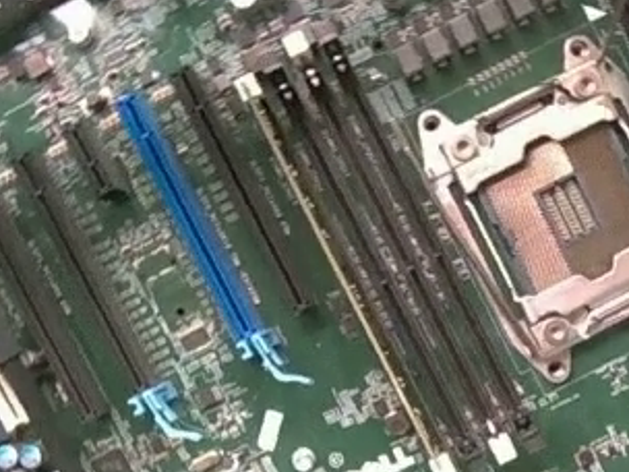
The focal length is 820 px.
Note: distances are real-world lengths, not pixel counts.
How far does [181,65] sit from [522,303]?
144 mm

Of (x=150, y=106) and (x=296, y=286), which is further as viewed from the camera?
(x=150, y=106)

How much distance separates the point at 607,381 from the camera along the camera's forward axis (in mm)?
271

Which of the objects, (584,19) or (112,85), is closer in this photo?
(584,19)

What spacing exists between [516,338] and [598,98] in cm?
8.6

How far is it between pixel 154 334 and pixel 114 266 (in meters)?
0.028

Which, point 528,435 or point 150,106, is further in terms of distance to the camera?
point 150,106

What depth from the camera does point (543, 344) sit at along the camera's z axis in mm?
270

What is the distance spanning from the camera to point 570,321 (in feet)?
0.886

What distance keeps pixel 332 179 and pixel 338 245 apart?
0.074 ft

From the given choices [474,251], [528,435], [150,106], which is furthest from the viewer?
[150,106]

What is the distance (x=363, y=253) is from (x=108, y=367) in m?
0.099

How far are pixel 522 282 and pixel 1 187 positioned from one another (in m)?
0.185

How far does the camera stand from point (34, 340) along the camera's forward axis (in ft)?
0.988

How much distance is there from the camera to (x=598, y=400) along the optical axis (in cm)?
27.1

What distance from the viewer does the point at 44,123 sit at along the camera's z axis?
1.008 feet

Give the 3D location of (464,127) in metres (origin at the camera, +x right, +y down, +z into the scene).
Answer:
(0.051, -0.037, 0.281)

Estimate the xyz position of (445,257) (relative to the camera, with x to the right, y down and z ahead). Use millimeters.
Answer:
(45, 7, 276)

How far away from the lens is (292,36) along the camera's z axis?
27.8 cm

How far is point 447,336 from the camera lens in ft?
0.903

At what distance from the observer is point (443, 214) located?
278 mm

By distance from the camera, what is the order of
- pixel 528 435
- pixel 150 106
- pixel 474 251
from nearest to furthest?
pixel 528 435 < pixel 474 251 < pixel 150 106

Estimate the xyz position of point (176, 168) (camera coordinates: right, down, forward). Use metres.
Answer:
(-0.045, -0.022, 0.291)
